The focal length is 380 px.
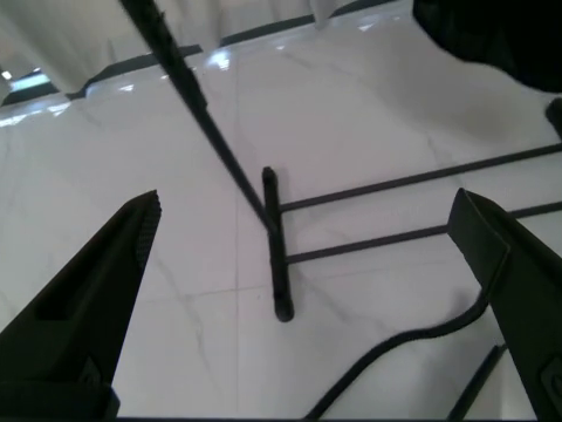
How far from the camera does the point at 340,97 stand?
1.104 m

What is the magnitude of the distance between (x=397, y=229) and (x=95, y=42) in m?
1.215

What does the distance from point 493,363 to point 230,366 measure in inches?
19.89

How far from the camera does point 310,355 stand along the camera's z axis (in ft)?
2.518

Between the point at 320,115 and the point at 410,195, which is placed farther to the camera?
the point at 320,115

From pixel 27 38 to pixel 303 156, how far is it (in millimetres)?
996

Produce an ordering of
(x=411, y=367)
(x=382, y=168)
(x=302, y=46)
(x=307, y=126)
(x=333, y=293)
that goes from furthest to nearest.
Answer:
(x=302, y=46) → (x=307, y=126) → (x=382, y=168) → (x=333, y=293) → (x=411, y=367)

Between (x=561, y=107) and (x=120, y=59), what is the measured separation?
1371 mm

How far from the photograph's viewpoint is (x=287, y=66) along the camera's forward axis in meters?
1.229

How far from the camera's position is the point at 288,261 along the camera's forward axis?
34.62 inches

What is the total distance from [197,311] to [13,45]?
42.88 inches

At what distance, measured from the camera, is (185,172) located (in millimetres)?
1102

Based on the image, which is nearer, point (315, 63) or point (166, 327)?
point (166, 327)

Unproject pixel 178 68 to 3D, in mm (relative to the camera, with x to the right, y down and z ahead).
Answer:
(-132, -183, 487)

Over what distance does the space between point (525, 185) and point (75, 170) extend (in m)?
1.265

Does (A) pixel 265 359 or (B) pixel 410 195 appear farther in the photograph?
(B) pixel 410 195

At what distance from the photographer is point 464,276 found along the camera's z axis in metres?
0.775

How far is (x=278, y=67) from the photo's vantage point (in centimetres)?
123.7

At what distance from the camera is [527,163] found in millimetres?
867

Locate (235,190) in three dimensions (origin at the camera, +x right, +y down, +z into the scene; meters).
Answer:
(-0.121, -0.055, 1.026)

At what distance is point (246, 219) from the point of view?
0.970 metres

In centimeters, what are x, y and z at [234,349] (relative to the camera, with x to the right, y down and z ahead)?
(-9.8, 29.7, 80.9)

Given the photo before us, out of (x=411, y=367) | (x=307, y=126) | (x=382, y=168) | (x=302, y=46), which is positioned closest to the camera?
(x=411, y=367)
